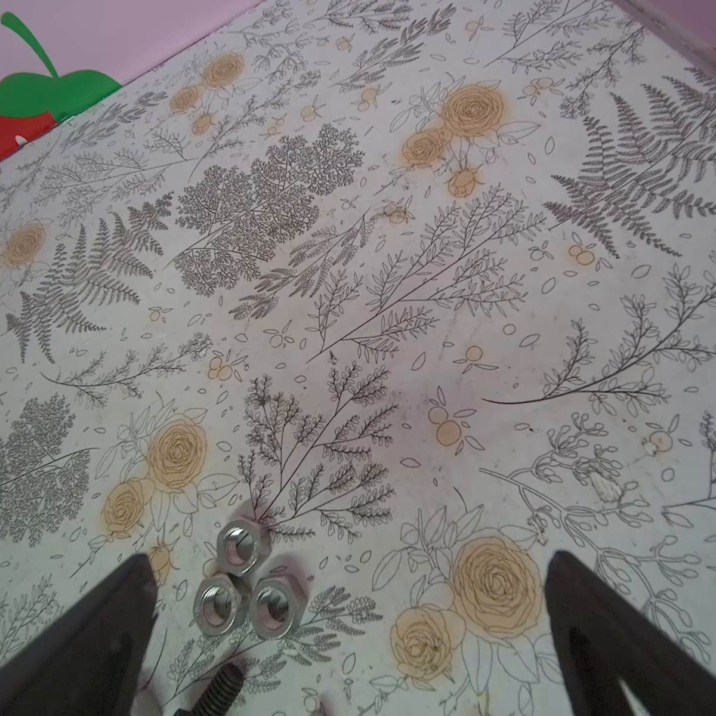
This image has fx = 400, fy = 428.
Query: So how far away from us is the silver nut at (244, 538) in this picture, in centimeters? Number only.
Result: 21.0
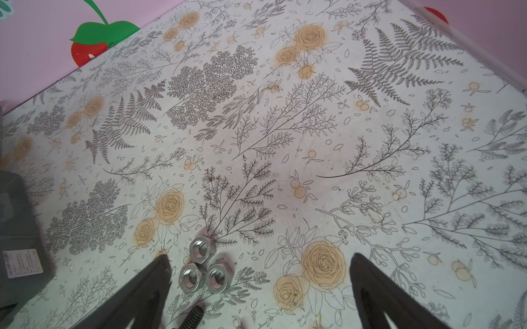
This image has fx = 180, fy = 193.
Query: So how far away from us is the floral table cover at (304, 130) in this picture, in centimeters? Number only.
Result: 22.0
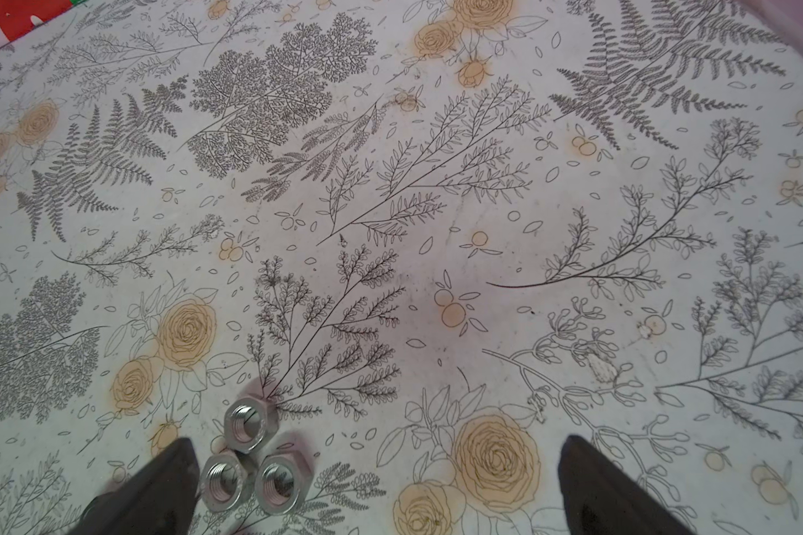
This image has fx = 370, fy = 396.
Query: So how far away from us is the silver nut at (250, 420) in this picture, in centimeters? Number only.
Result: 19.8
